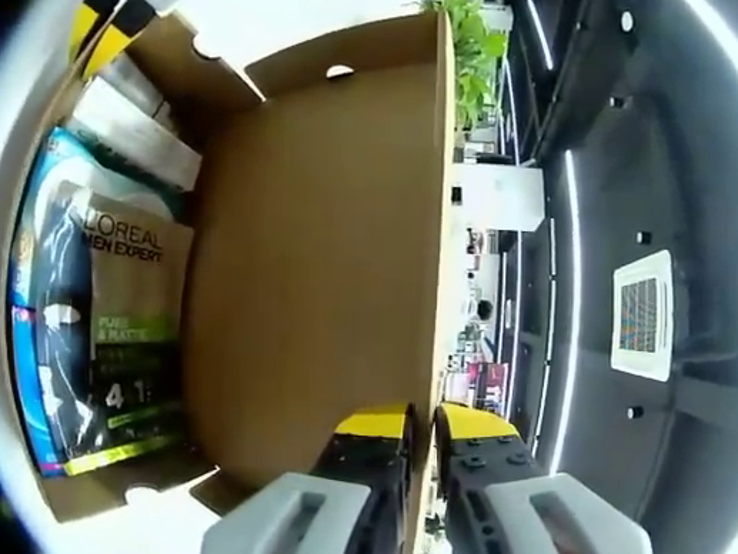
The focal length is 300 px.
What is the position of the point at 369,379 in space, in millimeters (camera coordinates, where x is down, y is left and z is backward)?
(52, 1, -147)

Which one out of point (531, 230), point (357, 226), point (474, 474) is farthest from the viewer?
point (531, 230)

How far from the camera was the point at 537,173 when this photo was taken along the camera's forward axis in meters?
4.892

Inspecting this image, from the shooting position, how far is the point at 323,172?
17.0cm

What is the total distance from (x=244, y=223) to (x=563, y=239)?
4.747 m

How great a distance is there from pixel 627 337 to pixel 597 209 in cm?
165.7

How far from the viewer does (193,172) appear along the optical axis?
190 millimetres

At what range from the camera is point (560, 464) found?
2826 mm

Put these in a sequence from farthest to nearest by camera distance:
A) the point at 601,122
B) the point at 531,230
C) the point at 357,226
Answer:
the point at 531,230, the point at 601,122, the point at 357,226

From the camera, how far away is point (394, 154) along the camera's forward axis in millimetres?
156

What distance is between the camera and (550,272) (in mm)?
4431

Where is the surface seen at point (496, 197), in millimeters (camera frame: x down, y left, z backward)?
(-1514, -2380, -5206)

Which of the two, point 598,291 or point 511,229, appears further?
point 511,229

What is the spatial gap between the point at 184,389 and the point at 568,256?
4.569 m

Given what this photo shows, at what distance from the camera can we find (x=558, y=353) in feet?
12.080

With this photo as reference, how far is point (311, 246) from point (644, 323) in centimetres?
270.9

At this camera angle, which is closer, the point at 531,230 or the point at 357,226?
the point at 357,226

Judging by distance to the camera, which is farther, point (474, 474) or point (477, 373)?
point (477, 373)

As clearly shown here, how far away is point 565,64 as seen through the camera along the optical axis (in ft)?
9.526

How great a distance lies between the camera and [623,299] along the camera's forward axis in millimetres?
2009

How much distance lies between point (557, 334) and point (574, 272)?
41.47 inches

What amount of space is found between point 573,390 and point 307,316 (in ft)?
13.349

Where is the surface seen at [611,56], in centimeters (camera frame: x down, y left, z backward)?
(-251.1, -258.0, -180.8)
